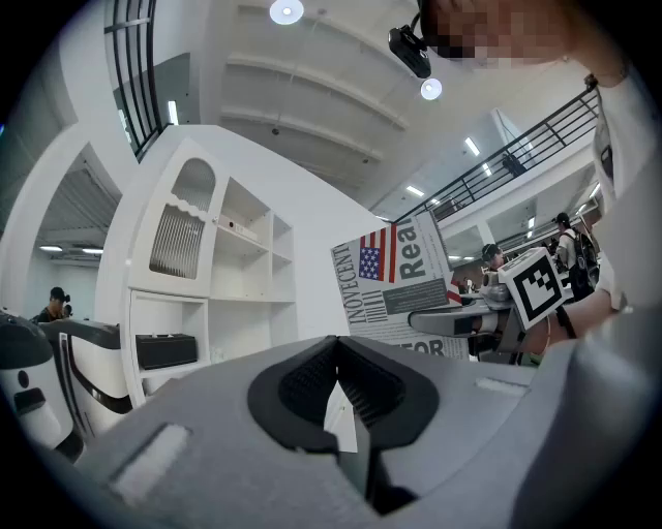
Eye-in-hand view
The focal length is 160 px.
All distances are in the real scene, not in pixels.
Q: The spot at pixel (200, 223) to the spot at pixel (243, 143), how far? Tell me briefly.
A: roughly 1.9 metres
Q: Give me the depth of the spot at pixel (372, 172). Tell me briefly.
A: Its depth is about 4.9 metres.
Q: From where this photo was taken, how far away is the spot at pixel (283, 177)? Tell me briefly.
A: Somewhere near 1.8 metres.
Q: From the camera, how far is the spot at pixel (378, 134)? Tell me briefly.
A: That's 3.6 metres.
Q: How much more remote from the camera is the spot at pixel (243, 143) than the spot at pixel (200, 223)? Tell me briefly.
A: Depth difference is 1.1 metres.
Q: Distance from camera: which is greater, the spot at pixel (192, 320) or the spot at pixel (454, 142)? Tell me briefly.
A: It would be the spot at pixel (454, 142).
